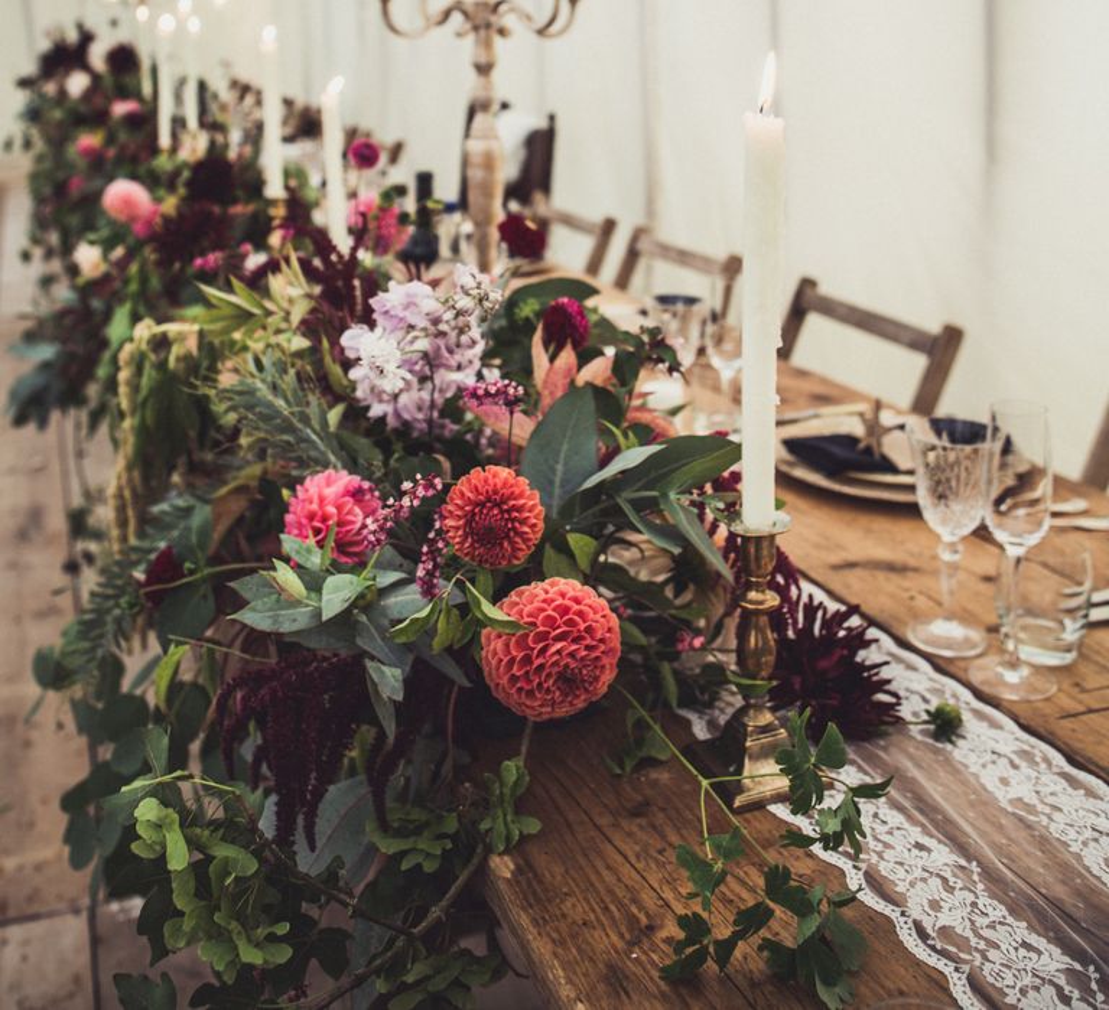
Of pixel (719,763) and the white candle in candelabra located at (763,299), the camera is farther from pixel (719,763).
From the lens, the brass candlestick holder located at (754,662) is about 100.6 cm away.
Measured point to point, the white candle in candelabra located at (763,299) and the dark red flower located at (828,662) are 28.7 cm apart.
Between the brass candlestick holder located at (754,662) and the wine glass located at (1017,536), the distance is 28.0 cm.
